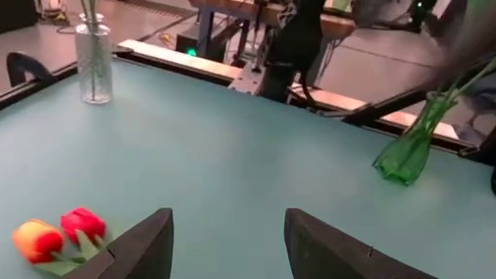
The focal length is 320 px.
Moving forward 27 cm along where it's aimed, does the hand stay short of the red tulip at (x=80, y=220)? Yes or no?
No.
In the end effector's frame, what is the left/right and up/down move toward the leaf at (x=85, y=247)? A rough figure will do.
12 cm left / 11 cm down.
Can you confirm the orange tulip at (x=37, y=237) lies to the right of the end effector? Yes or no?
No.
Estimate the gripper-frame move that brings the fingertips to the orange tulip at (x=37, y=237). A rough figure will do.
16 cm left / 10 cm down / 14 cm forward.
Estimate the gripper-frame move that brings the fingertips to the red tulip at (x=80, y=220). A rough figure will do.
13 cm left / 9 cm down / 17 cm forward.
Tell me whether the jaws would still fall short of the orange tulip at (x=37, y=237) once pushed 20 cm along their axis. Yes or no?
No.
